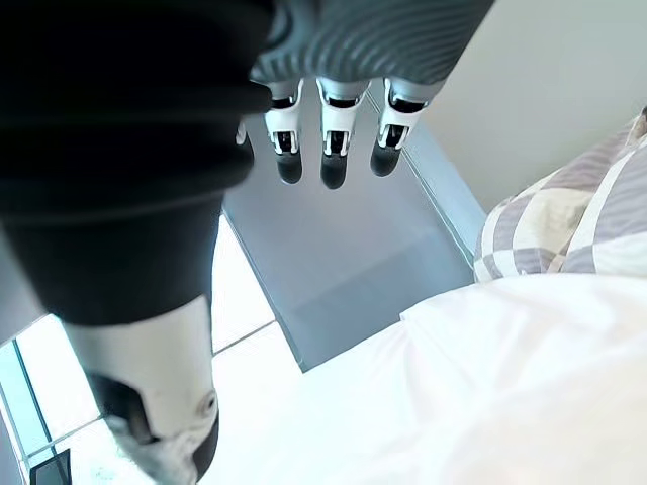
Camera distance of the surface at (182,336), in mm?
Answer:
67 millimeters
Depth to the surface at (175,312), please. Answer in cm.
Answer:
6.3 centimeters
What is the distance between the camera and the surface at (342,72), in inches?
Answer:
2.9 inches
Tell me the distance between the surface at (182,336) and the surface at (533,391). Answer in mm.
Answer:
209 millimeters
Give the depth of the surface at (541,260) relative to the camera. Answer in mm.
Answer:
443 millimeters
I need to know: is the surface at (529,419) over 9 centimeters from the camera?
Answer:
yes
